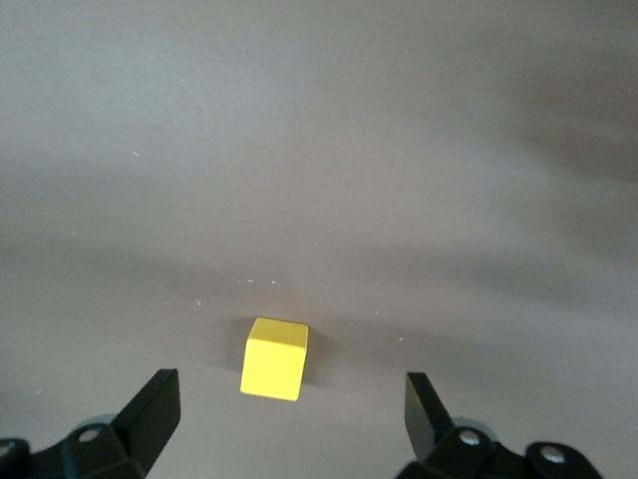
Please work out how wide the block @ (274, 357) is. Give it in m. About 0.051 m, judging by the image.
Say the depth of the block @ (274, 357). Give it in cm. I'd estimate 32.1 cm.
